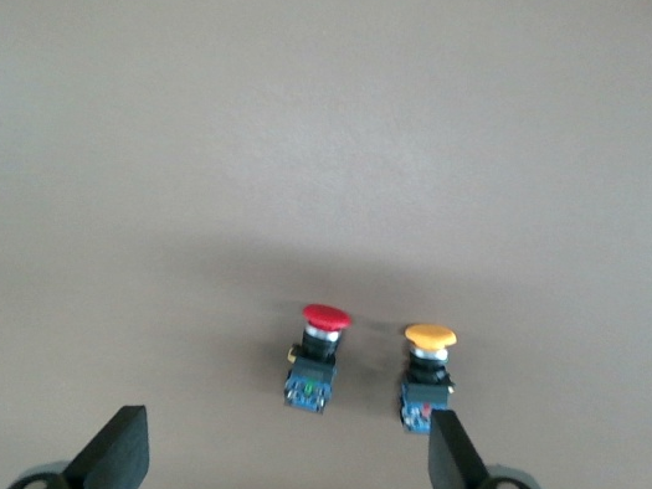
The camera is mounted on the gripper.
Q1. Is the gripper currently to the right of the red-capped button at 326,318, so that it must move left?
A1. No.

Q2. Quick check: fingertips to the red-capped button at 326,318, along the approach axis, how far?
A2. Estimated 20.0 cm.

